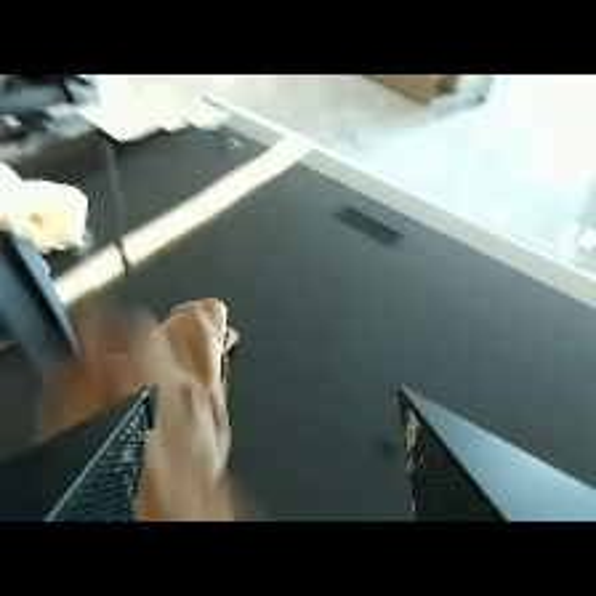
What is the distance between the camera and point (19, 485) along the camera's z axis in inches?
4.31

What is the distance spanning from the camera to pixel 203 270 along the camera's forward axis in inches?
36.96

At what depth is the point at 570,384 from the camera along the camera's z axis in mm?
819

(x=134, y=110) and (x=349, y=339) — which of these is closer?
(x=349, y=339)

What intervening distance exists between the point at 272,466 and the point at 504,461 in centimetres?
61.5

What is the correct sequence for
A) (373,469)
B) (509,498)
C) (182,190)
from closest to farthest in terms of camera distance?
(509,498), (373,469), (182,190)

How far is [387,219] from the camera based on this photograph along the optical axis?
1.045 m

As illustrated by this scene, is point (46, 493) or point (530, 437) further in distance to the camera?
point (530, 437)

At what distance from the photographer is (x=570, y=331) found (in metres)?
0.886

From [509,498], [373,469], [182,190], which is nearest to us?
[509,498]

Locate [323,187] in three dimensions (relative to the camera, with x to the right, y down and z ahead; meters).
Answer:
(0.115, -0.258, 1.098)

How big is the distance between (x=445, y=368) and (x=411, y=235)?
0.931 feet

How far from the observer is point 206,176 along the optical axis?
3.654 ft

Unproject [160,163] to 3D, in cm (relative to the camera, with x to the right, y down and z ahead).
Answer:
(-18.3, -31.1, 113.4)

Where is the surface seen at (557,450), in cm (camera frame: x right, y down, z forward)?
(36.5, 14.7, 74.8)

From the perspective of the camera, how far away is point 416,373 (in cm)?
81.8

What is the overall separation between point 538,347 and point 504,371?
77 millimetres

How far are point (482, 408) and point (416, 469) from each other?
0.681m

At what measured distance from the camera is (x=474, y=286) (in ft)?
3.093

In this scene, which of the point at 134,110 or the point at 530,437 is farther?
the point at 134,110

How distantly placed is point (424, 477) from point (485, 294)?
846 millimetres

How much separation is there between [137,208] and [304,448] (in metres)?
0.531

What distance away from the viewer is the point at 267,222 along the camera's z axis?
3.363 ft
